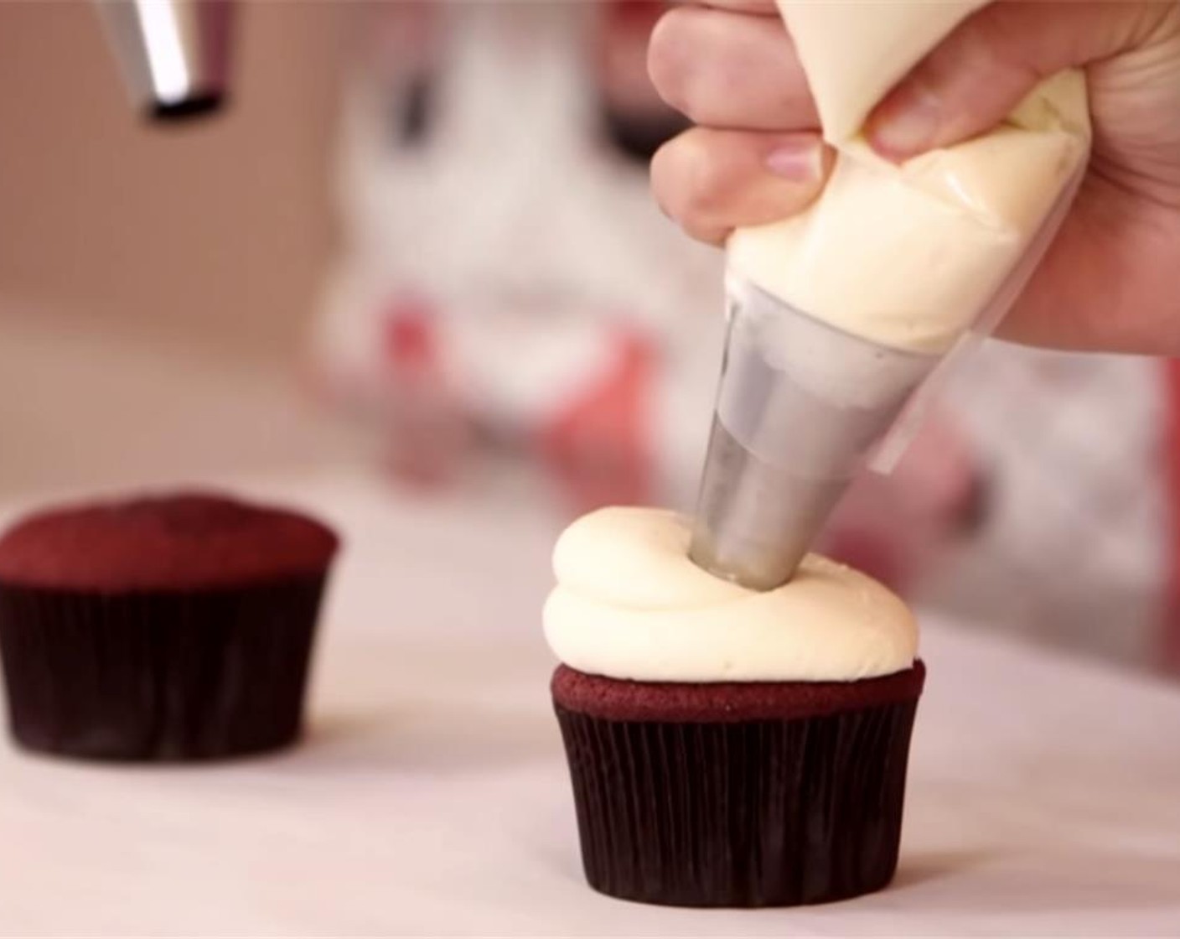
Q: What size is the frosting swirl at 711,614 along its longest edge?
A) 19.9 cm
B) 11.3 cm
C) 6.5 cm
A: C)
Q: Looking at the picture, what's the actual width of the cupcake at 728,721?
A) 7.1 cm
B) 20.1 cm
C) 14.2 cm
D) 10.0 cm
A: A)
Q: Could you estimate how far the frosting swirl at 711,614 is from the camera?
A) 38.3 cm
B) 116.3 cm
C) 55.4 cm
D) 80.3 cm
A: C)
